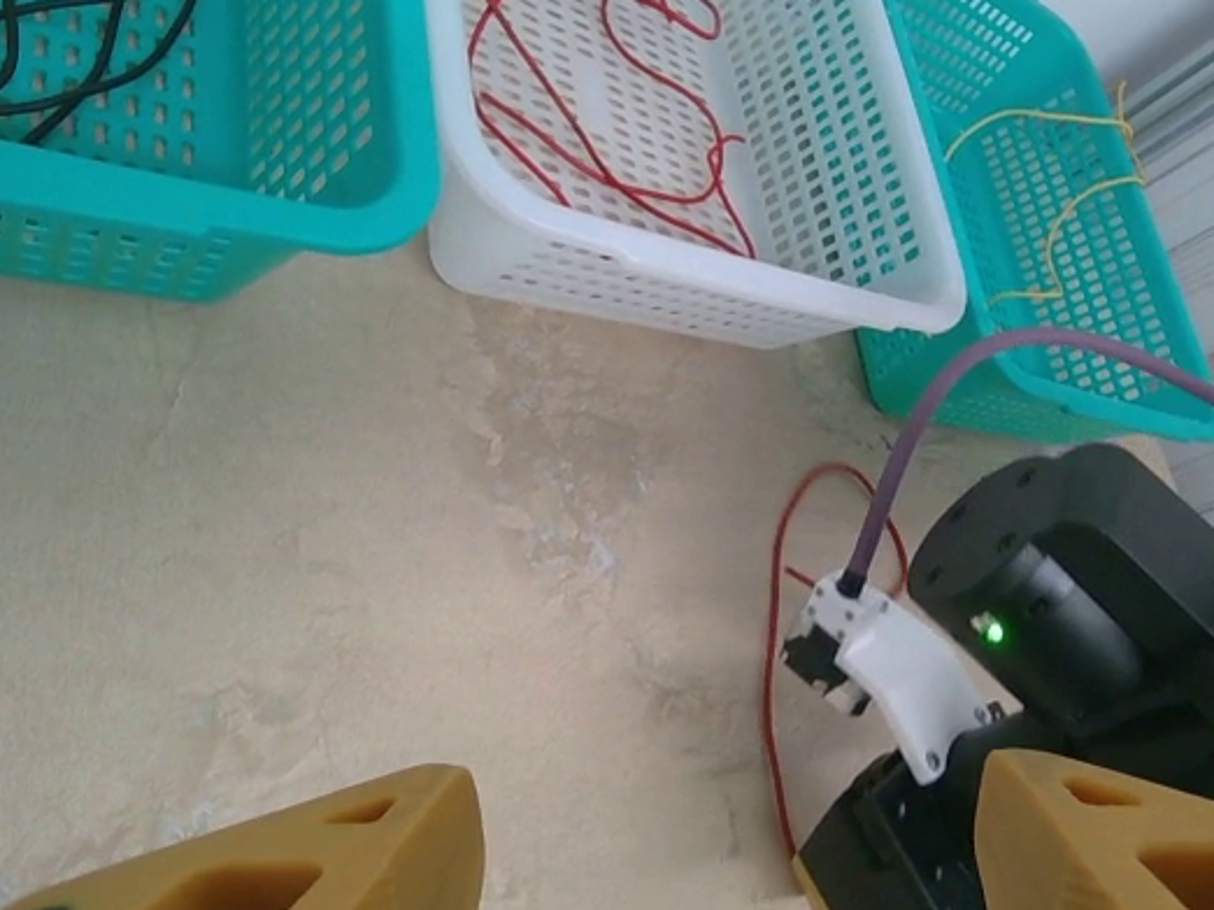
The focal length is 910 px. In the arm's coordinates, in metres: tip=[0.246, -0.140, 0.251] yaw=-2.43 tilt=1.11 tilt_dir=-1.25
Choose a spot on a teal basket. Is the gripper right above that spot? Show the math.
Teal basket: pixel (275, 143)
Going straight down, the gripper lands at: (214, 904)
Offset right in the picture ≈ -0.053 m (measured parallel to the ground, though from here the point appears right of the landing spot)
Offset up in the picture ≈ 0.241 m
Picture right, in the arm's axes = (cos(yaw), sin(yaw)) = (cos(-2.43), sin(-2.43)) = (-0.757, -0.653)
Picture up, in the arm's axes = (-sin(yaw), cos(yaw)) = (0.653, -0.757)
Move = offset right · picture right + offset up · picture up = -0.053 · (-0.757, -0.653) + 0.241 · (0.653, -0.757) = (0.197, -0.148) m
New position = tip + move = (0.246, -0.140) + (0.197, -0.148) = (0.443, -0.288) m
Distance to move = √(0.197² + (-0.148)²) = 0.246 m
Lined up (within 0.02 m)? 0.246 ≥ 0.02, so no
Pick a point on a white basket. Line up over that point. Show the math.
White basket: pixel (833, 189)
Going straight down, the gripper lands at: (214, 904)
Offset right in the picture ≈ 0.201 m
Offset up in the picture ≈ 0.354 m
Picture right, in the arm's axes = (cos(yaw), sin(yaw)) = (cos(-2.43), sin(-2.43)) = (-0.757, -0.653)
Picture up, in the arm's axes = (-sin(yaw), cos(yaw)) = (0.653, -0.757)
Move = offset right · picture right + offset up · picture up = 0.201 · (-0.757, -0.653) + 0.354 · (0.653, -0.757) = (0.079, -0.399) m
New position = tip + move = (0.246, -0.140) + (0.079, -0.399) = (0.325, -0.539) m
Distance to move = √(0.079² + (-0.399)²) = 0.407 m
Lined up to begin with (within 0.02 m)? 0.407 ≥ 0.02, so no
